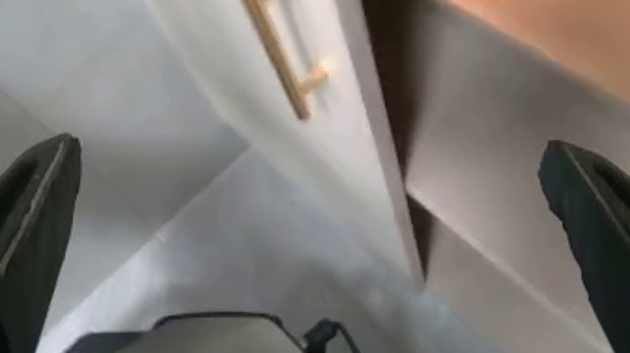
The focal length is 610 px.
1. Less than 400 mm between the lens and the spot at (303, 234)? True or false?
false
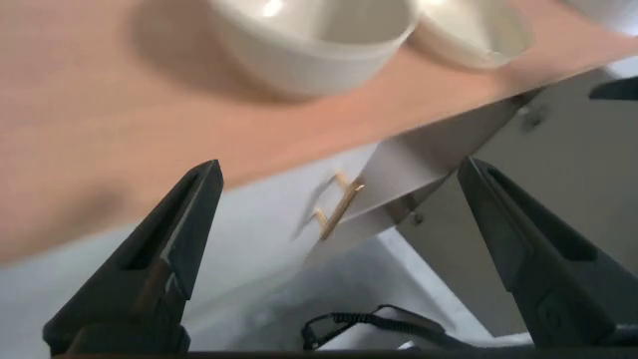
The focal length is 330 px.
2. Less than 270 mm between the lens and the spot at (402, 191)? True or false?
false
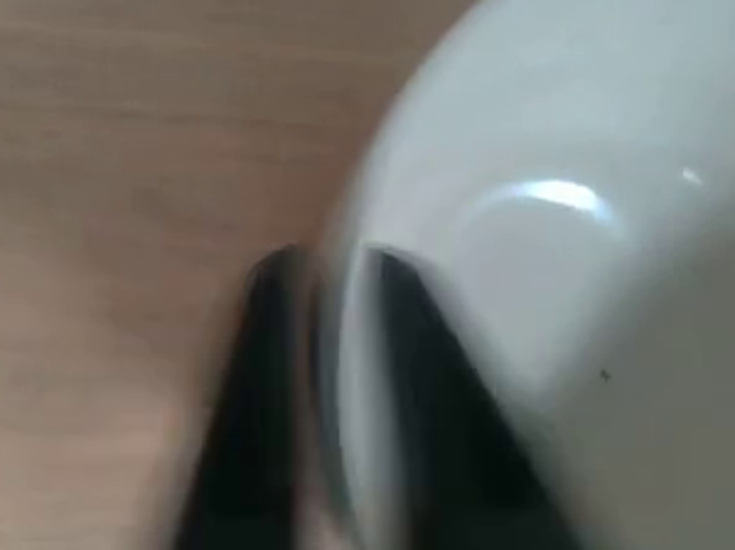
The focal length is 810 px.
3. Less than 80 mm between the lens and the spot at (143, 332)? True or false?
false
